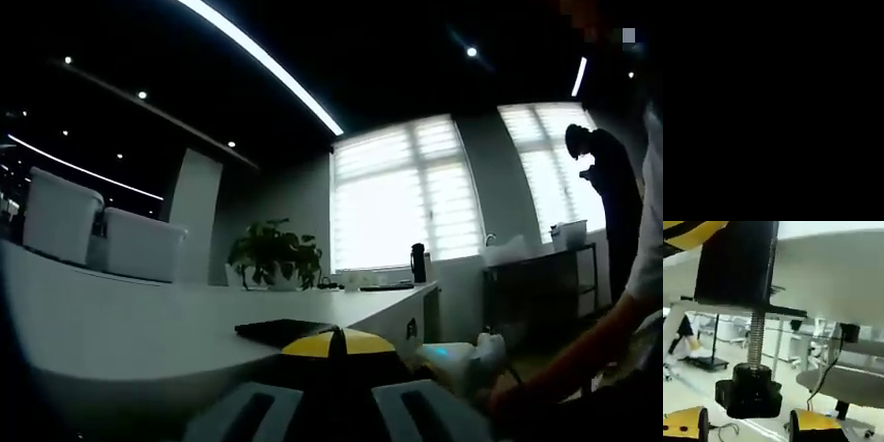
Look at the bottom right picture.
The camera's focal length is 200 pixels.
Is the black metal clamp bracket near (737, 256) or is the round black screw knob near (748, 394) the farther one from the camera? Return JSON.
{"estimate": "round black screw knob"}
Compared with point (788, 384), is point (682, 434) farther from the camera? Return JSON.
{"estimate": false}
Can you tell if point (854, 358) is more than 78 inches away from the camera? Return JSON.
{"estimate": false}
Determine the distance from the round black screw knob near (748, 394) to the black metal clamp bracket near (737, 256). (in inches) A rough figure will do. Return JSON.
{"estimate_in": 3}
